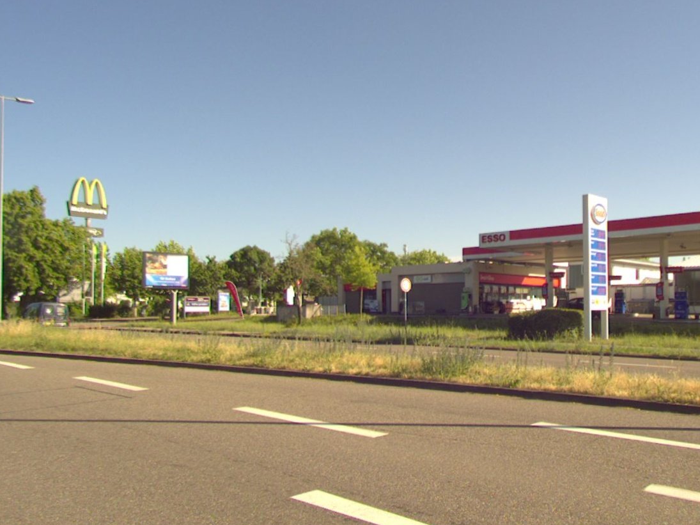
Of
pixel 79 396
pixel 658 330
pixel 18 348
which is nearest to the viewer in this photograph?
pixel 79 396

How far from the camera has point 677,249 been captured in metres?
41.9

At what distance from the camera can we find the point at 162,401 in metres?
10.2

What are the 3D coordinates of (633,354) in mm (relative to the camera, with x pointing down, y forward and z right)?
(3098, 20997, 9841)

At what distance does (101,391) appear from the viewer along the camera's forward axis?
38.7ft

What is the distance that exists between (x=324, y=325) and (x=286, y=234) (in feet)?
26.2

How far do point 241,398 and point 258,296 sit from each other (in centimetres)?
6344

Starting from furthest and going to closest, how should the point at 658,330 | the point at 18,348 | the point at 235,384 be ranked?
the point at 658,330
the point at 18,348
the point at 235,384

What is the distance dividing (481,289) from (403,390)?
48.6 meters

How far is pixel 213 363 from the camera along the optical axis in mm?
14881

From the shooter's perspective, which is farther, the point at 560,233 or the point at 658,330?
the point at 560,233

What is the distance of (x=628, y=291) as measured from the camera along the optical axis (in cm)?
5743

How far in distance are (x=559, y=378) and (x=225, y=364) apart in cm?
771

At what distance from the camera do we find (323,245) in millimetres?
79197

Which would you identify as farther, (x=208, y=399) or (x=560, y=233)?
(x=560, y=233)

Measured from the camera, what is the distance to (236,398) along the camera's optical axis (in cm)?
1030

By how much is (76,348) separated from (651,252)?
38.4m

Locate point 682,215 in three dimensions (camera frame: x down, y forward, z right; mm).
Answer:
(-2441, 32030, 17658)

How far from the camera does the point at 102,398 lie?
35.3 ft

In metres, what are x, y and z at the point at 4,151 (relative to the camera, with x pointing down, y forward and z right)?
(-4.59, 29.82, -14.61)

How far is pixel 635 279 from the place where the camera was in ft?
232

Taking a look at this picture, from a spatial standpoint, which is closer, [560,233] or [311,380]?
[311,380]

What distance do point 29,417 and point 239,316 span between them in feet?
160
